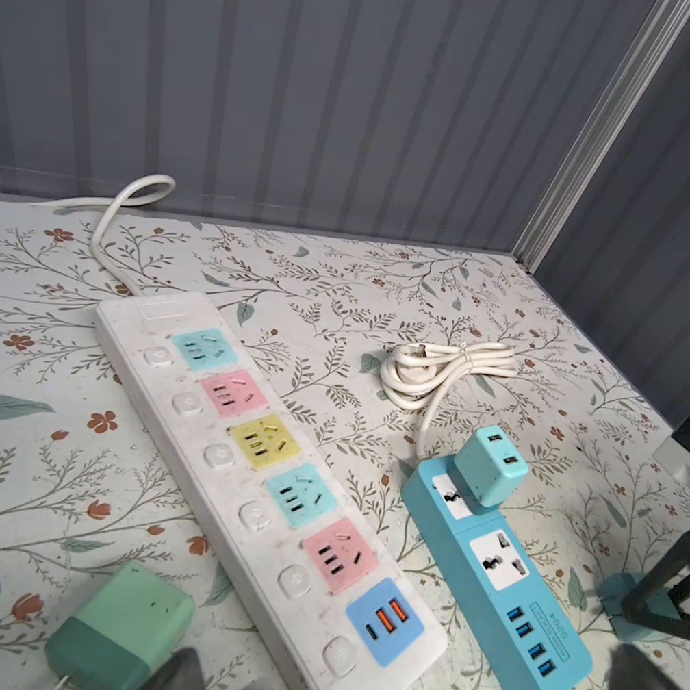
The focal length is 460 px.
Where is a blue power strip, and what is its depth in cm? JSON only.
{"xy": [530, 641], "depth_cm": 27.5}
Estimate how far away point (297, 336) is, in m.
0.420
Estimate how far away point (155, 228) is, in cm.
43.8
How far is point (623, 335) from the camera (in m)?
0.718
